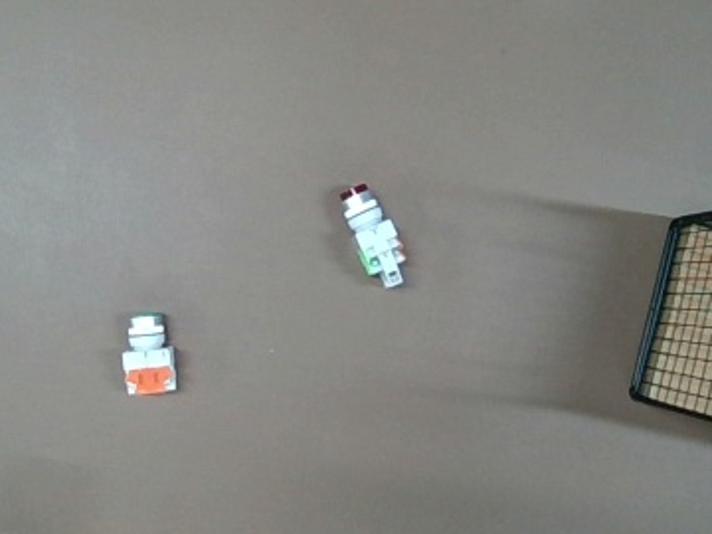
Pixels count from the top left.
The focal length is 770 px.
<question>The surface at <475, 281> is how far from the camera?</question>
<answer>About 64.7 cm.</answer>
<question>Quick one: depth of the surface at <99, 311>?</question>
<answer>About 60.5 cm.</answer>
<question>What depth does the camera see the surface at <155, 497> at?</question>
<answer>About 60.7 cm.</answer>
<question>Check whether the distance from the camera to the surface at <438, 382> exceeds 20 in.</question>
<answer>Yes.</answer>
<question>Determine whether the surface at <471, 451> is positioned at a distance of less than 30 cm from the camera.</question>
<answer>No.</answer>
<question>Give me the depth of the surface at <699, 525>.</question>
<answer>About 66.9 cm.</answer>
